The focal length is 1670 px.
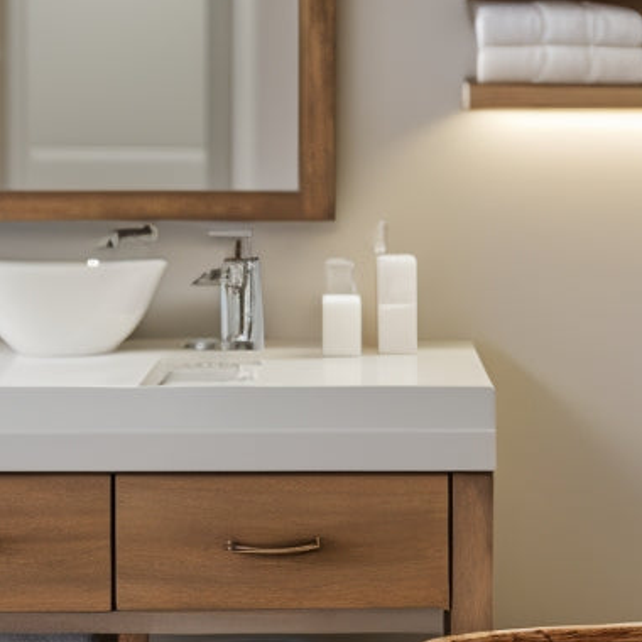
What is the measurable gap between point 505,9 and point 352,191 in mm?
398

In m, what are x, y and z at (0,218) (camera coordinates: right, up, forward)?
(-0.50, 0.16, 2.69)

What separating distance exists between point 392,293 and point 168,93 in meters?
0.48

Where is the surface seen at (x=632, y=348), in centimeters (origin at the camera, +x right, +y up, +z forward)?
(51, -4, 270)

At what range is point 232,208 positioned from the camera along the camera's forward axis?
2679 mm

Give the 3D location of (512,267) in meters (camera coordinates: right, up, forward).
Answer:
(0.31, 0.09, 2.71)

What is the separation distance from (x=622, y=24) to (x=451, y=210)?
0.42 metres

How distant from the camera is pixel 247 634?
2447 mm

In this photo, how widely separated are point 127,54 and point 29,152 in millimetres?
218

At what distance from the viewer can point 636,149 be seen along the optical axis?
269 cm

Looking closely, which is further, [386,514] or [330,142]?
[330,142]

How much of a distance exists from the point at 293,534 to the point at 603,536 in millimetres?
724

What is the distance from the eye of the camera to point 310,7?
2.65 m

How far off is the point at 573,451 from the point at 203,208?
0.72 meters

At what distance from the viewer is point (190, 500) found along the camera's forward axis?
2203 mm

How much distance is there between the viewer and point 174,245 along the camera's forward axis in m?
2.73

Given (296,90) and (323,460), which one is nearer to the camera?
(323,460)

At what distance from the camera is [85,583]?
2.21 m

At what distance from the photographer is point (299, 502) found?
7.21 ft

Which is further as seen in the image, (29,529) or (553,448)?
(553,448)

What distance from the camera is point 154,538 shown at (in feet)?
7.24
